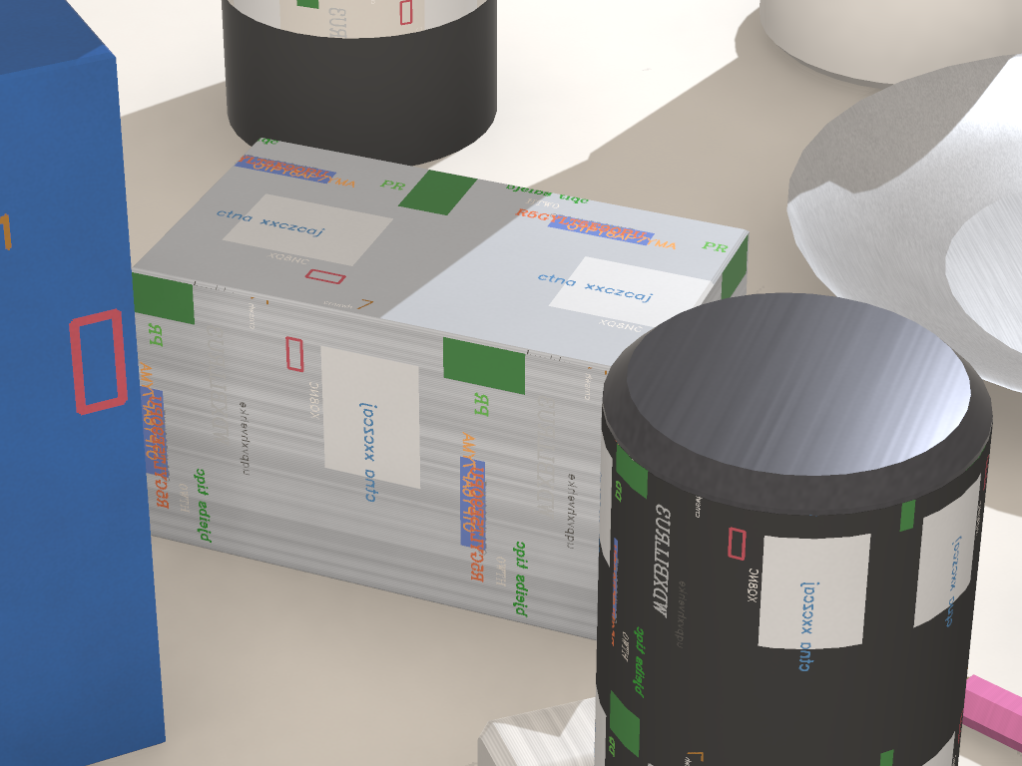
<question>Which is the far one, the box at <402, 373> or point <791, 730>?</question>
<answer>the box at <402, 373></answer>
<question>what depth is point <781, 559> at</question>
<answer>50.4 cm</answer>
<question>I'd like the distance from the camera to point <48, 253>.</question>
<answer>56.4 cm</answer>
